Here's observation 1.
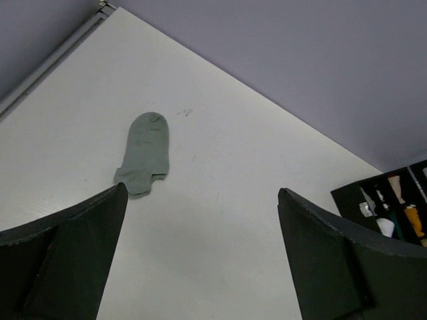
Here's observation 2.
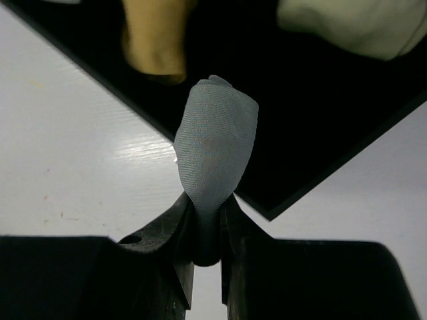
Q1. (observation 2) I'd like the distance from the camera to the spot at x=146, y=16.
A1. ~0.157 m

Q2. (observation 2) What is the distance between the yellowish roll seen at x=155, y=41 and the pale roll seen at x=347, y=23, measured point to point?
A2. ~0.111 m

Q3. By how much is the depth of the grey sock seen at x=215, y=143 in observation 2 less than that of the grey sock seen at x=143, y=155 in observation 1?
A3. 0.346 m

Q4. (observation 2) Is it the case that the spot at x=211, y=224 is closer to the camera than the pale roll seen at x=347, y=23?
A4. Yes

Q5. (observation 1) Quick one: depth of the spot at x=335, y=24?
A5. ~0.490 m

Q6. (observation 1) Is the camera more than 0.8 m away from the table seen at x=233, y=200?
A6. No

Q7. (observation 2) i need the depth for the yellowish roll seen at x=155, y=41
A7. ~0.159 m

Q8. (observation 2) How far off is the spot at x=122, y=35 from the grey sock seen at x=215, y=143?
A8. ~0.108 m

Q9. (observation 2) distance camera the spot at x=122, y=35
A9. ~0.168 m

